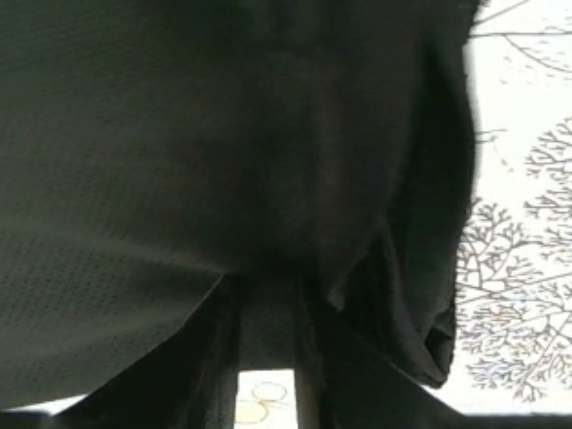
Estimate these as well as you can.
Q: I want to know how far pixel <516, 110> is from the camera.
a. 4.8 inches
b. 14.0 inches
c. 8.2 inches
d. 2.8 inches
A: a
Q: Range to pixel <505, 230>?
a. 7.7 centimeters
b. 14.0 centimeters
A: b
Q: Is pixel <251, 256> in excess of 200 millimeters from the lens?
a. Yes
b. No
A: b
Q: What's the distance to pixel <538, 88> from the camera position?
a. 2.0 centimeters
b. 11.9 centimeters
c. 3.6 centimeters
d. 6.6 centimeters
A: b
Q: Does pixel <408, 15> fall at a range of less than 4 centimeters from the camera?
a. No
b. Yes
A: a
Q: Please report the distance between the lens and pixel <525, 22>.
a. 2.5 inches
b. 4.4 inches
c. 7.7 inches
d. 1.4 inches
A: b
